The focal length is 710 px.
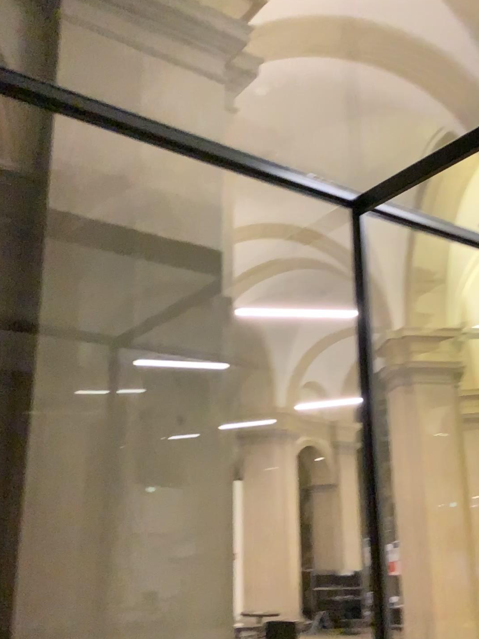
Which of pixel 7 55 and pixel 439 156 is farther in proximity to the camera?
pixel 439 156

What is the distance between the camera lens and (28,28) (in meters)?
2.28

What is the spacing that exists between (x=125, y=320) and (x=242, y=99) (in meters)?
1.00

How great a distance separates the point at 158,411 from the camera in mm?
2929

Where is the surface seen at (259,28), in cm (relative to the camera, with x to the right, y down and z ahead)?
(6, -92, 228)

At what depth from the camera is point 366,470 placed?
291 cm

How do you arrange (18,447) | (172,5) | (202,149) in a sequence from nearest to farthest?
(172,5), (18,447), (202,149)

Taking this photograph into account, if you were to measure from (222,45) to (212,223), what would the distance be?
118 cm

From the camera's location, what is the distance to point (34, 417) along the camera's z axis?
264 cm

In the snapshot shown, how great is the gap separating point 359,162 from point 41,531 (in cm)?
200

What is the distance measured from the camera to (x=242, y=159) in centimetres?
294

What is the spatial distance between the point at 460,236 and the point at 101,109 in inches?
78.1

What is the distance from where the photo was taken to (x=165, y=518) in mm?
2824

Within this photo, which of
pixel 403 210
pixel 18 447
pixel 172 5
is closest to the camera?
pixel 172 5

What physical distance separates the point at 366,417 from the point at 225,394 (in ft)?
2.30

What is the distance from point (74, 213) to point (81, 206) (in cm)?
4

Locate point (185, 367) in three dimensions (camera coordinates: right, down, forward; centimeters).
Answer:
(-23, 21, 307)

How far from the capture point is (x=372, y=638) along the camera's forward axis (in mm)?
2728

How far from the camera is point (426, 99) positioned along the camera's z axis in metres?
2.64

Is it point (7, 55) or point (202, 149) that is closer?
point (7, 55)

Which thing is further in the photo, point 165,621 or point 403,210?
point 403,210

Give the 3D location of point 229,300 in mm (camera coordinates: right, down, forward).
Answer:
(-53, -96, 3586)

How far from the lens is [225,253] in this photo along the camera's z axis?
3558 mm
